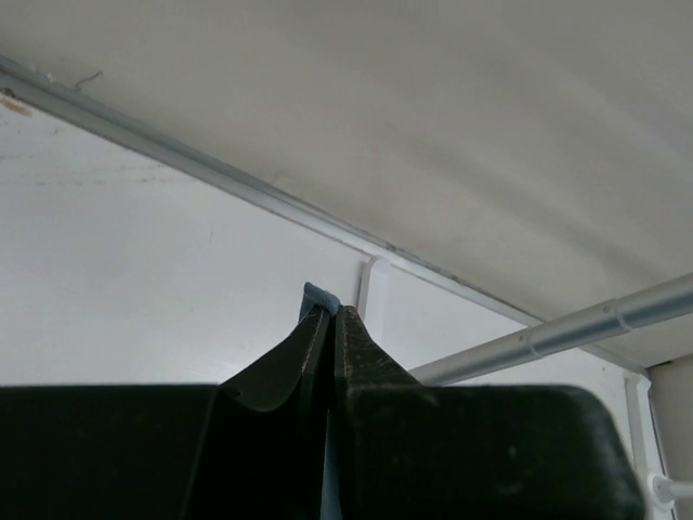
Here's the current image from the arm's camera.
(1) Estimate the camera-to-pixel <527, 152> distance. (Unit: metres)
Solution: The camera is 0.469 meters from pixel <527, 152>.
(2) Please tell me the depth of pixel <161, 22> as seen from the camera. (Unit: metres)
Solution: It's 0.405 meters away.
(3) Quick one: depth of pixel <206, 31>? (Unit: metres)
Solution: Estimated at 0.406 meters.
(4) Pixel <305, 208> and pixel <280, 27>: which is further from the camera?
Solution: Pixel <305, 208> lies farther out.
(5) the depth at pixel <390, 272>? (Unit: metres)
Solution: It's about 0.604 meters away.
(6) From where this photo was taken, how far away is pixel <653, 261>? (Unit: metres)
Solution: Estimated at 0.588 meters.
